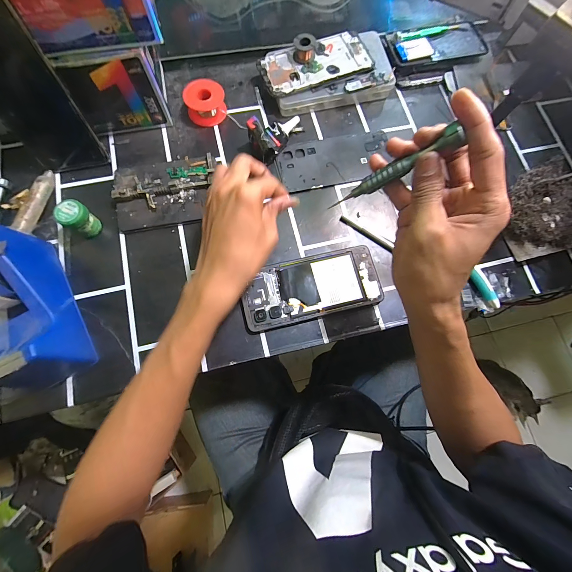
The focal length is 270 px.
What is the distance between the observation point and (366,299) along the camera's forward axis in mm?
328

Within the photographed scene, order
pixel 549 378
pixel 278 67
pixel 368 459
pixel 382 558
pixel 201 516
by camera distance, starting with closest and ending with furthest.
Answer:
pixel 382 558, pixel 368 459, pixel 278 67, pixel 201 516, pixel 549 378

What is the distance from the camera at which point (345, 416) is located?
42.6 centimetres

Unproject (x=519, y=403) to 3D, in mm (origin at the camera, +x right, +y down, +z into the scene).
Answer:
(884, 446, 1031)

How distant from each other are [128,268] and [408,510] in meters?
0.383

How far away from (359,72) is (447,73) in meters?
0.150

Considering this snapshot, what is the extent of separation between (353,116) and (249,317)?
0.331 metres

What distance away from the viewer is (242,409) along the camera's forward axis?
521 millimetres

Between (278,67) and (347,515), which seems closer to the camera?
(347,515)

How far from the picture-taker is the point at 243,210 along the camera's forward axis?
0.227 m

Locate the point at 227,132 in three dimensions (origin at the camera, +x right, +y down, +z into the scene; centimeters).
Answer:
(-8.3, -21.7, 38.3)

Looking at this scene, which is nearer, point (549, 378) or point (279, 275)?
point (279, 275)

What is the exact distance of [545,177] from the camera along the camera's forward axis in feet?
1.086

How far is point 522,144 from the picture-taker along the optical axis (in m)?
0.397

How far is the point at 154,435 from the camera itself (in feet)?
0.776

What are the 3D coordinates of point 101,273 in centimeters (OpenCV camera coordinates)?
(-22.7, -1.6, 33.4)

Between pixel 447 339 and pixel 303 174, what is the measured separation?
10.38 inches

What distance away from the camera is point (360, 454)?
0.354 metres

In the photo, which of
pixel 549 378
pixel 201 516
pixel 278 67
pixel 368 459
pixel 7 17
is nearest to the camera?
pixel 7 17

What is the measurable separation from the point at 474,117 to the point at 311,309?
0.720ft

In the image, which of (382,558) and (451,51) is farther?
(451,51)

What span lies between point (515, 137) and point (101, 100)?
0.565 metres

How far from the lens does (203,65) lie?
0.417 m
